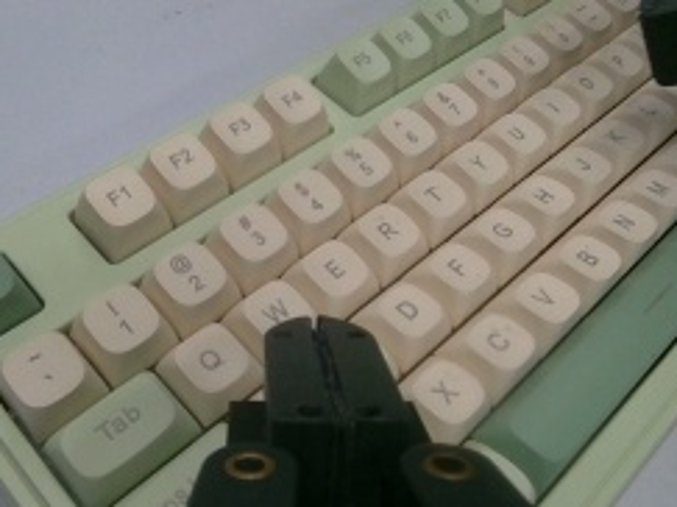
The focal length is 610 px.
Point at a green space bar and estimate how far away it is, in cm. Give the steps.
Position in the image: (547, 419)
Endpoints: (605, 301), (660, 356)
Size in the image = sqrt((660 - 605)^2 + (356 - 301)^2) = 78 px
Actual size ≈ 1.7 cm
Depth = focal length * actual size / size in the image = 610 * 1.7 / 78 = 13.3 cm
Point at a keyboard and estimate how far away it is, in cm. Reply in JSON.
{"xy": [461, 190], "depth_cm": 16.0}
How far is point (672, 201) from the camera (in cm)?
16.2
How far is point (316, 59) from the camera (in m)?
0.187
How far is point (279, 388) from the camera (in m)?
0.080
